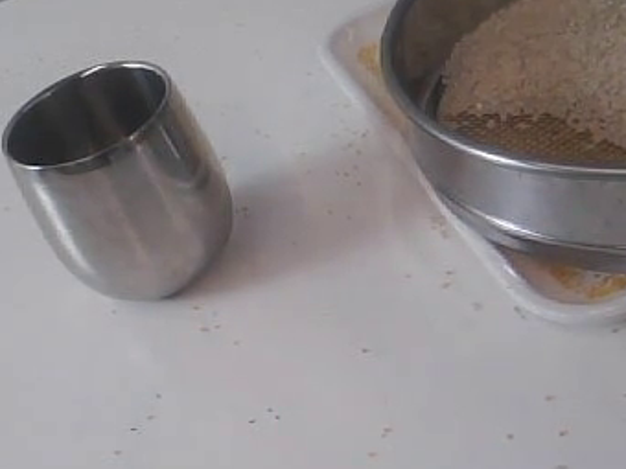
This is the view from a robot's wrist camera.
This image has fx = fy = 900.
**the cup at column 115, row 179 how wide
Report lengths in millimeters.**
Around 71 millimeters, I'd say.

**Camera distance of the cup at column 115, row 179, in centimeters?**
Close to 32.0 centimeters.

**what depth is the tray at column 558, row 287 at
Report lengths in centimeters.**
It's 31.9 centimeters away.

